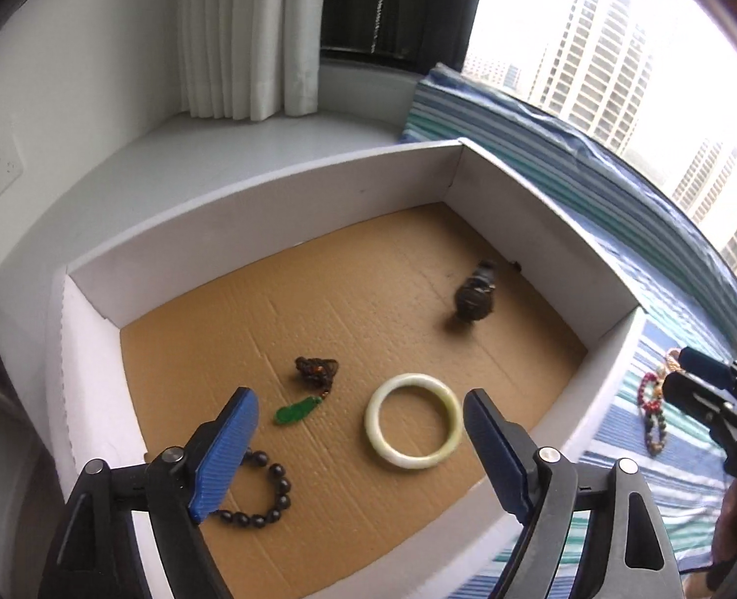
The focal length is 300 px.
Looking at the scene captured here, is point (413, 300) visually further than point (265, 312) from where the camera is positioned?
Yes

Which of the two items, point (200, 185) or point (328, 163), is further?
point (200, 185)

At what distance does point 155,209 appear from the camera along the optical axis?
0.352 m

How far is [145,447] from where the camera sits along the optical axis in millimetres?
176

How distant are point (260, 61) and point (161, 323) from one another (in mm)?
534

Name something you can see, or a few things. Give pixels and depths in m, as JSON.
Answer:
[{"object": "box", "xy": [273, 197], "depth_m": 0.257}]

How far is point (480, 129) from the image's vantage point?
0.504m

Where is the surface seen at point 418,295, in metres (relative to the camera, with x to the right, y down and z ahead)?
(0.050, -0.004, 0.306)

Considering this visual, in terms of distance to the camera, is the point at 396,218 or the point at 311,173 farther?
the point at 396,218

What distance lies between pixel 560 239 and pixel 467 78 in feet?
1.510

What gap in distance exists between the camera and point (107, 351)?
0.625 ft

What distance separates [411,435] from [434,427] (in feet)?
0.068

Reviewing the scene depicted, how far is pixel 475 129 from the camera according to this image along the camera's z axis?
507 mm

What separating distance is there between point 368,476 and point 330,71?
720mm

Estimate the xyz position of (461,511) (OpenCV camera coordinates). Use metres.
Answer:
(0.064, 0.142, 0.162)

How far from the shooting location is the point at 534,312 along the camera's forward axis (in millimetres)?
318

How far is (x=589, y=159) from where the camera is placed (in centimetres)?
44.9

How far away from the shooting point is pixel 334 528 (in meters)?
0.171
